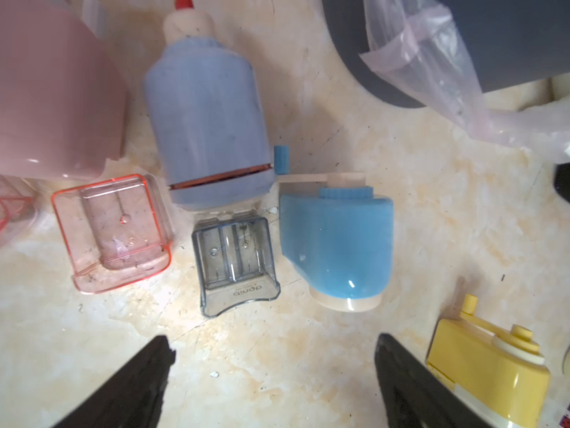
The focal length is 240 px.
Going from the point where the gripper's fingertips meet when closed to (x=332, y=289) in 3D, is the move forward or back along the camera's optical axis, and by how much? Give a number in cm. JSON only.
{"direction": "forward", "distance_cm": 5.5}

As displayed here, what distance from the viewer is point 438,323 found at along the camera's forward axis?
299 millimetres

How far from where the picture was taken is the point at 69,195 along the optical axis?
15.5cm

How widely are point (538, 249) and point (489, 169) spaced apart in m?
0.154

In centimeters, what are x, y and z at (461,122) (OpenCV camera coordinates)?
(10.7, -5.2, 15.2)

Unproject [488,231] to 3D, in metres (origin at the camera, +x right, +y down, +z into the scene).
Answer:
(0.250, 0.020, 0.312)

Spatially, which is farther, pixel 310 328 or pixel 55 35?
pixel 310 328

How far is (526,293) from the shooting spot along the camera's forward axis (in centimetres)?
35.7

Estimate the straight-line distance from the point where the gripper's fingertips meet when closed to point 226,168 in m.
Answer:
0.071

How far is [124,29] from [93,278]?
0.159 meters

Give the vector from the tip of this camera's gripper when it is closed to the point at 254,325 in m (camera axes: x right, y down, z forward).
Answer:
(-0.022, 0.044, 0.121)

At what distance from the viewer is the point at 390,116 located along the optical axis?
24.0 cm

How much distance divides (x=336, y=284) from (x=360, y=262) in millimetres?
19

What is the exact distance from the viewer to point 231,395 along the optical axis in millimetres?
216

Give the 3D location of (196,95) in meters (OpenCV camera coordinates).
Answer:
(-0.037, -0.046, 0.098)

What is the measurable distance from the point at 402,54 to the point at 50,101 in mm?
160

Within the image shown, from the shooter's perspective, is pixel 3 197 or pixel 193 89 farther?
pixel 3 197

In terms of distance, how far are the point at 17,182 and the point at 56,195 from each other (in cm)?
2.1

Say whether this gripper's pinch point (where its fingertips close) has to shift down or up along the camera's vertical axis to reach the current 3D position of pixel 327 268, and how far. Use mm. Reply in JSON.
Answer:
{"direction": "up", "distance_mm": 18}

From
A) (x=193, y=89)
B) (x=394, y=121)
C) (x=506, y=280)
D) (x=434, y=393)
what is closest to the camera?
(x=434, y=393)

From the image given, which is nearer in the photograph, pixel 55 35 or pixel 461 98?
pixel 55 35

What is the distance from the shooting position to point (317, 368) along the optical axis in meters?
0.246

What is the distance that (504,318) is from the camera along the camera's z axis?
34.6 centimetres

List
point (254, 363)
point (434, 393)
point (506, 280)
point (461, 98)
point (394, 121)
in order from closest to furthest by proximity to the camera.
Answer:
point (434, 393) → point (461, 98) → point (254, 363) → point (394, 121) → point (506, 280)

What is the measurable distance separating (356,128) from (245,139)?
15.3cm

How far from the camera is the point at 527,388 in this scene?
22.9 centimetres

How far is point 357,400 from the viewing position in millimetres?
270
